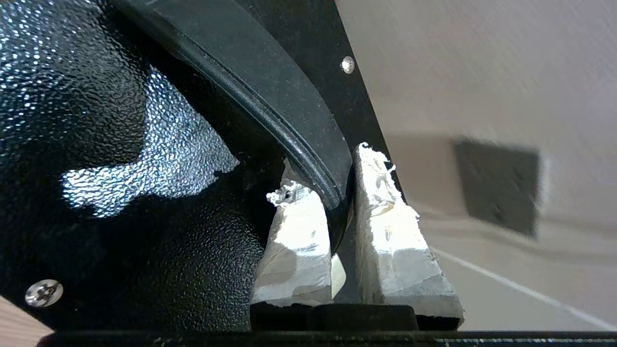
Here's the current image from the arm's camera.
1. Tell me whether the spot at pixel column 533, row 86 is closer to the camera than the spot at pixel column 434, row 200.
Yes.
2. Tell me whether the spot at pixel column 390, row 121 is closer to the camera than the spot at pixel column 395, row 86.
No.
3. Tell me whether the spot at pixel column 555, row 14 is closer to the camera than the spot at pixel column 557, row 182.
Yes.
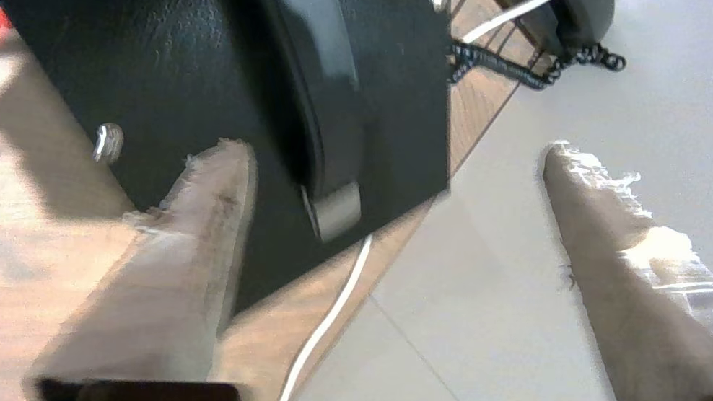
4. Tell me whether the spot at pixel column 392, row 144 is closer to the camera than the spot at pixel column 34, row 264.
Yes.
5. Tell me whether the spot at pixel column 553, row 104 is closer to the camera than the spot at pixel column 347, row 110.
No.
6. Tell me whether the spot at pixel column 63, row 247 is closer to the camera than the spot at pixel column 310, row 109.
No.
